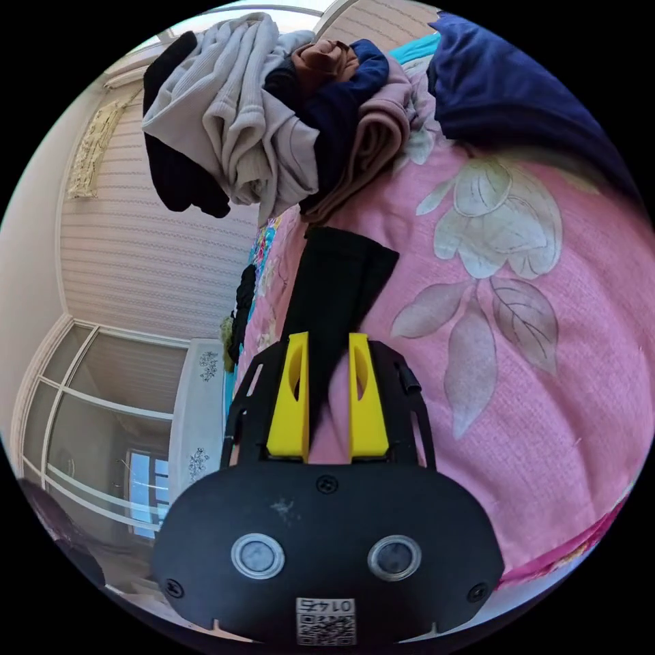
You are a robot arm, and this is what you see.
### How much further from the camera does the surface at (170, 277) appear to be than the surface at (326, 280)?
Roughly 121.2 cm.

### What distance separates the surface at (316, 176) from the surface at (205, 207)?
Close to 14.2 cm.

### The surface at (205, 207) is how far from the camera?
Close to 17.9 cm.

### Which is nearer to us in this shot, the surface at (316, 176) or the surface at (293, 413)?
The closer one is the surface at (293, 413).

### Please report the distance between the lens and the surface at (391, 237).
It's about 13.5 cm away.

